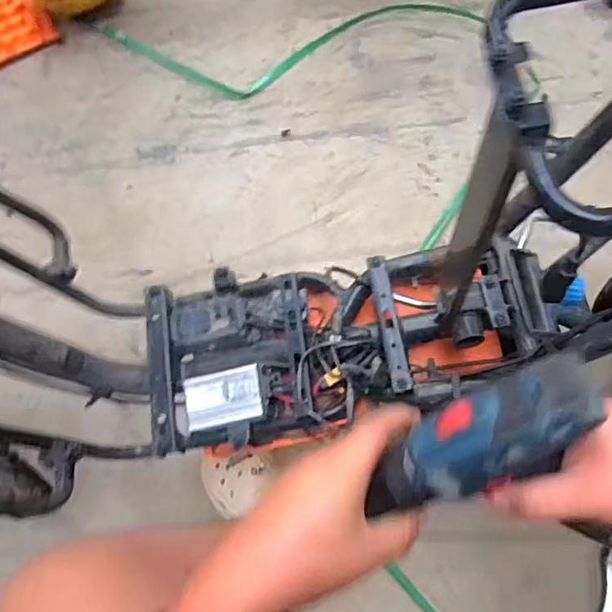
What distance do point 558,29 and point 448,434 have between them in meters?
1.242

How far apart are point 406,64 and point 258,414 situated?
0.940 meters

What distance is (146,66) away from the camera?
132.3 centimetres

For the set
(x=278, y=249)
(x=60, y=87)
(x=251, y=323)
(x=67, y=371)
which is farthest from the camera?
(x=60, y=87)

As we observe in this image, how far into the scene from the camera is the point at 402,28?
1.303 metres

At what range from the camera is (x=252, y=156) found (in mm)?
1191

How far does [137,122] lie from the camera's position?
126.2 cm

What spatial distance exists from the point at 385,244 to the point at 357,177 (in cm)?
16.3

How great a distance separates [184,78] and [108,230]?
15.60 inches

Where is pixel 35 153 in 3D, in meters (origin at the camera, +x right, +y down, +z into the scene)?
(-0.561, -0.307, 1.273)

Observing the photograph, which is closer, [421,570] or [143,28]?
[421,570]

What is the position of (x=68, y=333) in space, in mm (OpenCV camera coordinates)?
(-419, 58, 1027)

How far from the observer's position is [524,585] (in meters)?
0.770

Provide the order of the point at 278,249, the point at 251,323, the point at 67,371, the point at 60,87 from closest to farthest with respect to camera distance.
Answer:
the point at 67,371 → the point at 251,323 → the point at 278,249 → the point at 60,87

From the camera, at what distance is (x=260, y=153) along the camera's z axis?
1.196 m

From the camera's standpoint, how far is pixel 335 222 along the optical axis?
110.7 centimetres

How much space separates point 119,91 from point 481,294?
99.4cm

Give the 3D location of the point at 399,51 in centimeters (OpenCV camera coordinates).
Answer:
(21.6, -55.7, 127.9)

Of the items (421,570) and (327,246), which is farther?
(327,246)

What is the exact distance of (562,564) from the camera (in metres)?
0.769

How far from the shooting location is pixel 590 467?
0.290 metres

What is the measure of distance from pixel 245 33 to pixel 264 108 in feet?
0.745

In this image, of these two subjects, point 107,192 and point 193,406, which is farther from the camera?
point 107,192
